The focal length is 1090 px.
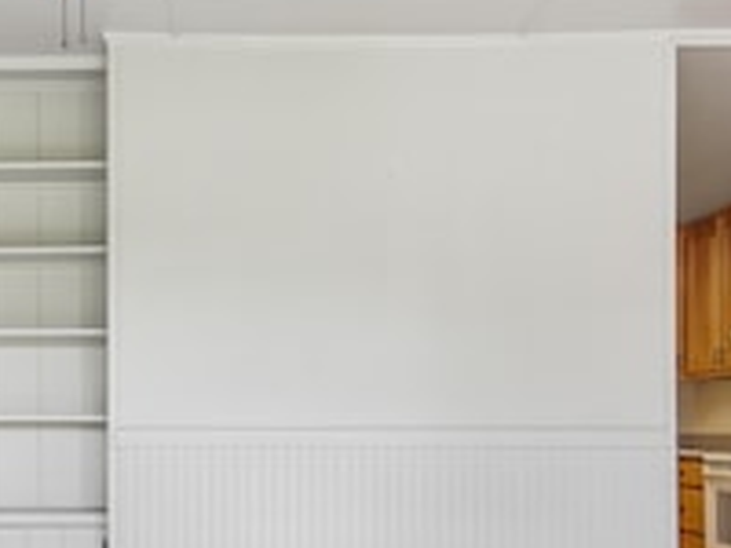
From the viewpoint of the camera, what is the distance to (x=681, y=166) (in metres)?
5.68

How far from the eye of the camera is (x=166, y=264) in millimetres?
3655

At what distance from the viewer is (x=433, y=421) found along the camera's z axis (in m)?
3.72

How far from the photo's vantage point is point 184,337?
3642 mm

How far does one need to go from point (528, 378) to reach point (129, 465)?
1.38 meters

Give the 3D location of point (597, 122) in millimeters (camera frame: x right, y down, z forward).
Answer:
(759, -500, 3897)

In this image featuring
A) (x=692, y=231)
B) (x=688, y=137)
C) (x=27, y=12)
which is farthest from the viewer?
(x=692, y=231)

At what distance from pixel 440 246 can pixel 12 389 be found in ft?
5.52

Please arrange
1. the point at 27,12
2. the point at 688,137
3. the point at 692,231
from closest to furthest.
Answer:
1. the point at 27,12
2. the point at 688,137
3. the point at 692,231

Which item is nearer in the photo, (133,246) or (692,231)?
(133,246)

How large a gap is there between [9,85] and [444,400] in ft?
6.58

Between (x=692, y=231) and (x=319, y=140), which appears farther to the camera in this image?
(x=692, y=231)

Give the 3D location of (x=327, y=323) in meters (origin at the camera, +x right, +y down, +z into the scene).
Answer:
(-0.15, 0.17, 3.72)

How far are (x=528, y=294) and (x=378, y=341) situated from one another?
1.74 feet

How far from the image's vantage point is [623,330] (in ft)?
12.5

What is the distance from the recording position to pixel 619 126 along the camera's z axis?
12.8 feet

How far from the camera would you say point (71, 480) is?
397cm

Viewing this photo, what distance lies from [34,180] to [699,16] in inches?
93.7

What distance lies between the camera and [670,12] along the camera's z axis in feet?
12.3

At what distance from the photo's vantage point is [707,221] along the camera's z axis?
714cm

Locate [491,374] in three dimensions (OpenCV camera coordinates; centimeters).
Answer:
(41, 35, 377)

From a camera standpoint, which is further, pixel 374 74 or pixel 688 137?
pixel 688 137

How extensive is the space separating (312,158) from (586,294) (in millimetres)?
1034
